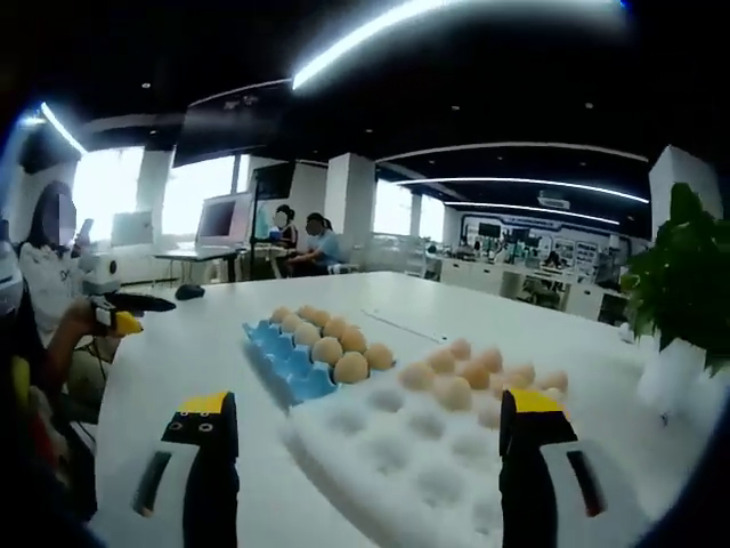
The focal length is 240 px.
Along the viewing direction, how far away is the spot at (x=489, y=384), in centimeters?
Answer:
24.1 cm.
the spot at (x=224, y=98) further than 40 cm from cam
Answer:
Yes.
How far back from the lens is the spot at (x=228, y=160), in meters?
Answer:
3.703 m.
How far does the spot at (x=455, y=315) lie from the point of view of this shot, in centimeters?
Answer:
62.7 cm.
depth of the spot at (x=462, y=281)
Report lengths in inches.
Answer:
105.0 in.
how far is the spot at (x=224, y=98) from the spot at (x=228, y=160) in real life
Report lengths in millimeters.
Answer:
3998 mm.
